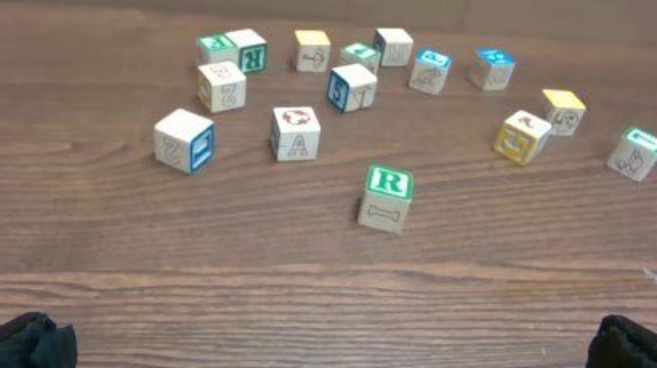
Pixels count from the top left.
<question>70 mm wide hole, the pale football-picture cube at (x=185, y=130) pass or not</question>
<answer>yes</answer>
<question>camera to the pale football-picture cube at (x=185, y=130) distance pls</question>
<answer>357 mm from the camera.</answer>
